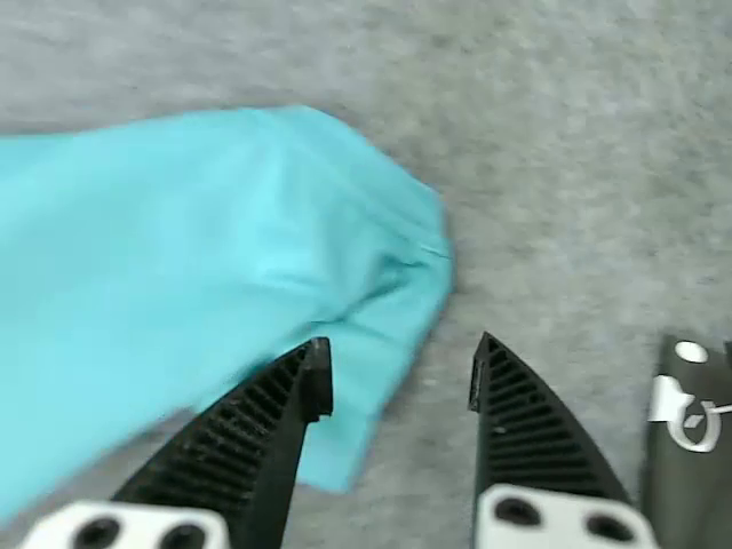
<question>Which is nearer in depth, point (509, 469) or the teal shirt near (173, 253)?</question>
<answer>Point (509, 469).</answer>
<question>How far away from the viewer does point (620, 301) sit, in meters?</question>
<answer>0.246 meters.</answer>
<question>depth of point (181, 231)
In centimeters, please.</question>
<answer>21.8 centimeters.</answer>
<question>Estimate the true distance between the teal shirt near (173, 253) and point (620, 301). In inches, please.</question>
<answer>8.0 inches.</answer>
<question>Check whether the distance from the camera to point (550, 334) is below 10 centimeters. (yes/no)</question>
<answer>No.</answer>
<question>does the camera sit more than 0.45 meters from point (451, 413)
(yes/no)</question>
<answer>No.</answer>
